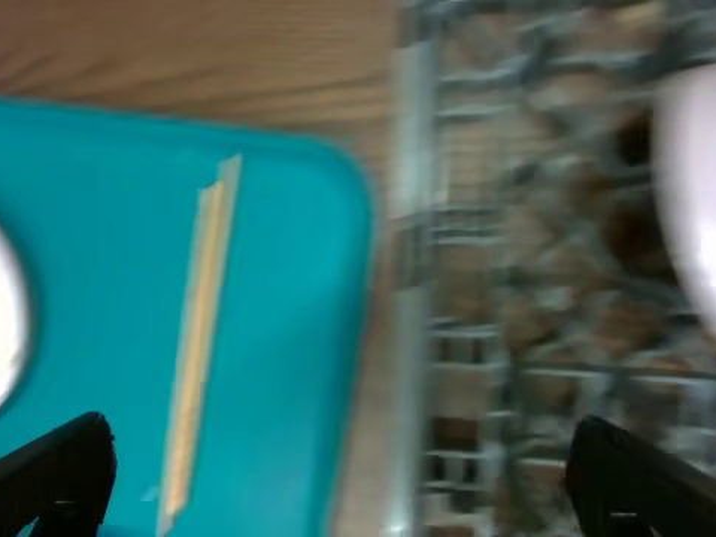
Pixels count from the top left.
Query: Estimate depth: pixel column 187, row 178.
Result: 30.8 cm
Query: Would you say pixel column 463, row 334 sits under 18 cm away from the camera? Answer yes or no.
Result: no
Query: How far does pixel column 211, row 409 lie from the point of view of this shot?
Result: 31.6 cm
